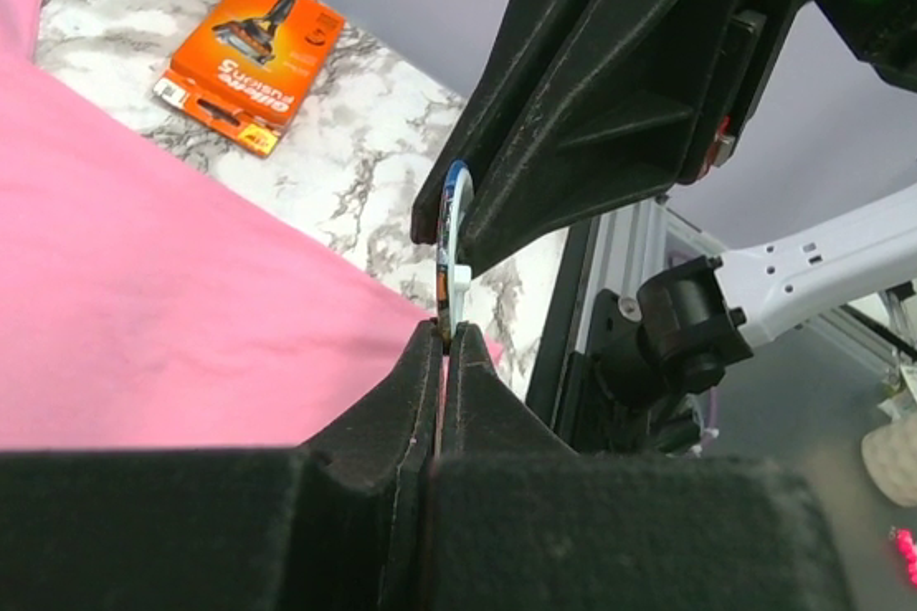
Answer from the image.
Laterally, the pink T-shirt at (133, 306) lies away from the gripper tips by 8.3 in to the left.
Ignoring sideways offset, the pink T-shirt at (133, 306) is ahead of the fingertips along the tool axis by 6.0 in.
